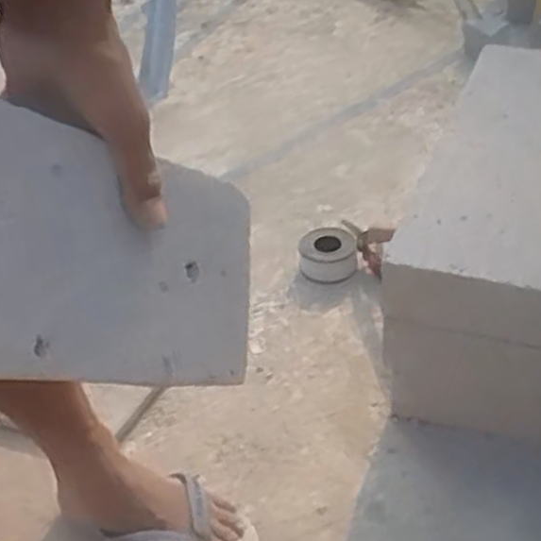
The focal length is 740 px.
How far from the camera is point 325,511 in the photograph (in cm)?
77.9

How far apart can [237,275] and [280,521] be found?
0.37 m

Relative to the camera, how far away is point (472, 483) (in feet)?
2.53

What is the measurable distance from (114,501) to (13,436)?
25.1 centimetres

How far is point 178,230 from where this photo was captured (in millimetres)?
481

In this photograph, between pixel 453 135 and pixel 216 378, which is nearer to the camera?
pixel 216 378

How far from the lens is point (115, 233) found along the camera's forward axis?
450 mm

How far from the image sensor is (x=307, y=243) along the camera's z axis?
43.42 inches

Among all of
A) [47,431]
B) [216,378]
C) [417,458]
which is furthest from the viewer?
[417,458]

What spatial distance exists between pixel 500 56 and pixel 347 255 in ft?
1.29

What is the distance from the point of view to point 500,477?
77.6cm

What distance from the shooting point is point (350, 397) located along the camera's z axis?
0.90 meters

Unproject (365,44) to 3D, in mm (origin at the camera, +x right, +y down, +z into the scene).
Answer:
(244, -567, 1878)

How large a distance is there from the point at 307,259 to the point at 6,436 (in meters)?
0.45

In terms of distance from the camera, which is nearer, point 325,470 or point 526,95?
point 325,470

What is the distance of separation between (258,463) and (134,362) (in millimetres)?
435

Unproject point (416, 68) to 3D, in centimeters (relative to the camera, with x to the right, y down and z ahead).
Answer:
(35.0, -48.1, 175.3)

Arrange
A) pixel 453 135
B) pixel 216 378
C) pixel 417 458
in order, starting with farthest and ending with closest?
1. pixel 453 135
2. pixel 417 458
3. pixel 216 378

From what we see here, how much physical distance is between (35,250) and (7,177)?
39 mm

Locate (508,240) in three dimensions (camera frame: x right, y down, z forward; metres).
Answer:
(0.247, -0.032, 0.747)

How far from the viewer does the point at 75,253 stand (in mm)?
430

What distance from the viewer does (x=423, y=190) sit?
83.3 cm
